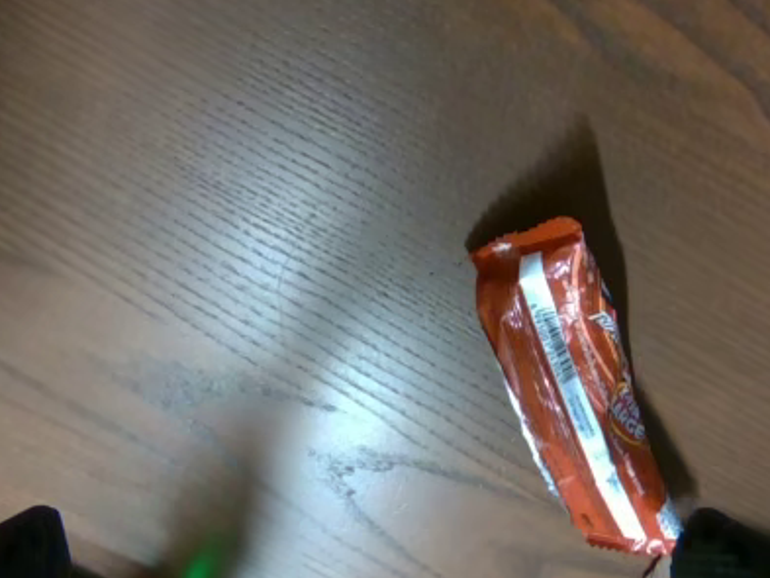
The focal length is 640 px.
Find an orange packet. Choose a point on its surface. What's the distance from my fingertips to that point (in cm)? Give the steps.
Where the fingertips would meet: at (361, 543), depth ≈ 9.5 cm
Orange packet: at (543, 298), depth ≈ 23.3 cm
Ahead = object depth - fingertip depth = 23.3 - 9.5 = 13.8 cm
Right of the fingertips ≈ 6.6 cm
Down from the fingertips ≈ -4.1 cm
Straight-line distance = √(ahead² + right² + down²) = √(13.8² + 6.6² + (-4.1)²) = 15.8 cm
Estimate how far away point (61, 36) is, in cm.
24.0
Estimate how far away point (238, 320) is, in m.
0.288
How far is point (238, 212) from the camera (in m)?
0.264
